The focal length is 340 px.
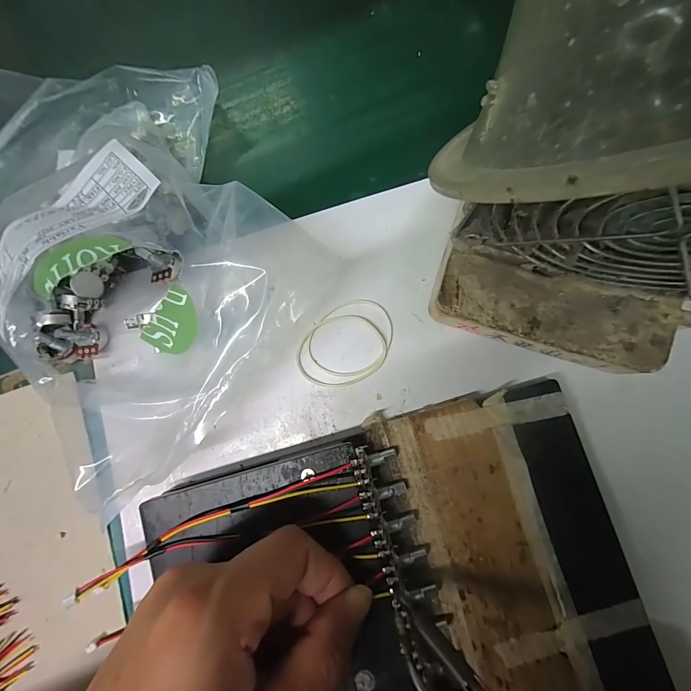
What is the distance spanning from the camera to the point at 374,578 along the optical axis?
155 millimetres

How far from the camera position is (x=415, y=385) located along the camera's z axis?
7.59 inches

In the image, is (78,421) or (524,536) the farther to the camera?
(78,421)

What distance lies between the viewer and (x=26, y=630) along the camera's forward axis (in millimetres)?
201

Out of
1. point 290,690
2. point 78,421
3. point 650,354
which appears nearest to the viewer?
point 290,690

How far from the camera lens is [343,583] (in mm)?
148

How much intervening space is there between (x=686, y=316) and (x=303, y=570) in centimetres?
20.8

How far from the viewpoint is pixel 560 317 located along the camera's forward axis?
0.166m

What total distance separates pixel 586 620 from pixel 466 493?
80 mm

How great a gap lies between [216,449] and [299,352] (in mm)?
76

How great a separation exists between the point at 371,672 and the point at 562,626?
9.4 centimetres

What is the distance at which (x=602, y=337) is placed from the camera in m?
0.163

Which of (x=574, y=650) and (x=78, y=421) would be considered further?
(x=78, y=421)

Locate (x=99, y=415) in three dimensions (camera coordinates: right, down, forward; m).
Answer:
(-0.152, 0.043, 0.208)

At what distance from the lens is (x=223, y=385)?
0.501ft

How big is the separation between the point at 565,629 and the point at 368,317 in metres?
0.183

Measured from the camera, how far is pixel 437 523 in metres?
0.173

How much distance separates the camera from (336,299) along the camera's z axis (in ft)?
0.659

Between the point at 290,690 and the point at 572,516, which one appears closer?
the point at 290,690

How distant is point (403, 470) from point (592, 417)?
10.7 cm

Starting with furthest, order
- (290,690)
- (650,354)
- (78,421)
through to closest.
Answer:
(78,421)
(650,354)
(290,690)

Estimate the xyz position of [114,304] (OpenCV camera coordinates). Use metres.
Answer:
(-0.149, -0.027, 0.217)

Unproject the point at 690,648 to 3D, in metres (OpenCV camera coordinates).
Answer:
(0.169, 0.148, 0.165)
